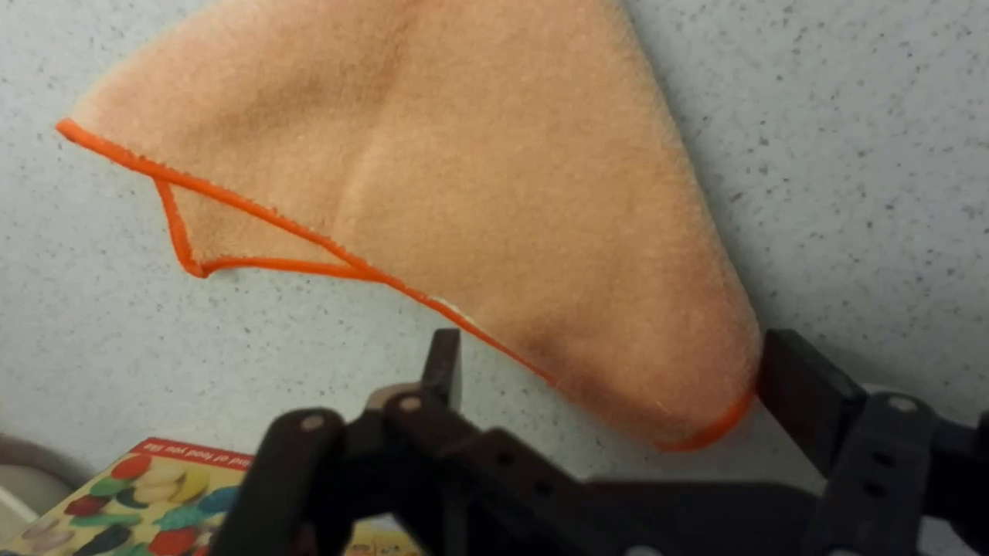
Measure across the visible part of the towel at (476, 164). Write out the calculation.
True size ≈ 19.1 cm
Endpoints: (149, 45), (726, 256)
Apparent size = √((726 - 149)² + (256 - 45)²) = 614 px
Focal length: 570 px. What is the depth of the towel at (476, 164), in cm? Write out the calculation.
Distance = focal length × true size / apparent size = 570 × 19.1 / 614 = 17.7 cm
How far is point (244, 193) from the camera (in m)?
0.19
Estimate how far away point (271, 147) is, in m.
0.19
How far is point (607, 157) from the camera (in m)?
0.17
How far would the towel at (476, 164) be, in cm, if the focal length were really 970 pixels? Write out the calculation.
Distance = focal length × true size / apparent size = 970 × 19.1 / 614 = 30.2 cm
